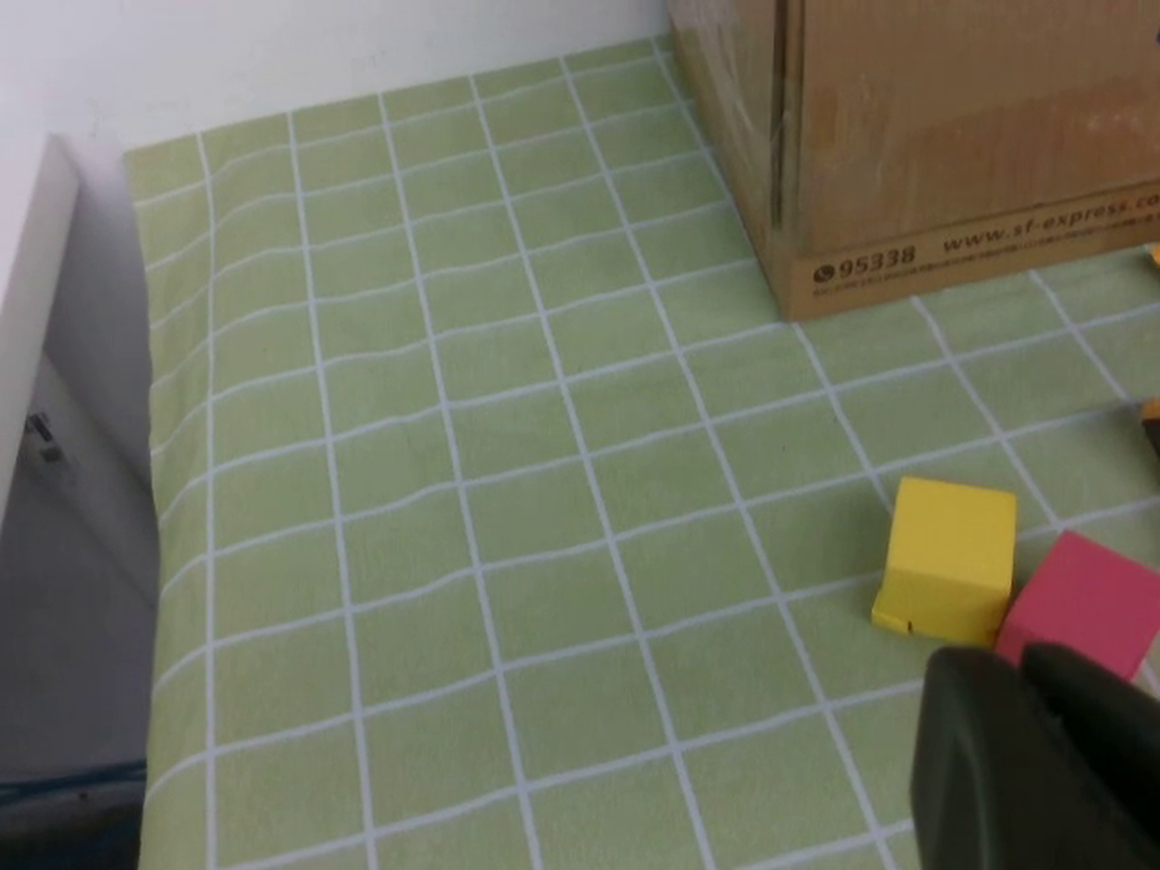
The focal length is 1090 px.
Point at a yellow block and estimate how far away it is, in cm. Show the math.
Location: (952, 535)
Edge pixels: (935, 636), (963, 486)
Span in pixels = √((963 - 935)² + (636 - 486)²) = 153 px
Physical span ≈ 5.0 cm
Depth = focal length × physical span / span in pixels = 1090 × 5.0 / 153 = 35.6 cm
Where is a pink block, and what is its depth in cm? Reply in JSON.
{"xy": [1090, 599], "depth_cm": 32.7}
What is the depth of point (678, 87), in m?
0.58
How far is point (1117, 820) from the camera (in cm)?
7.9
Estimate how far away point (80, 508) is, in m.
0.72
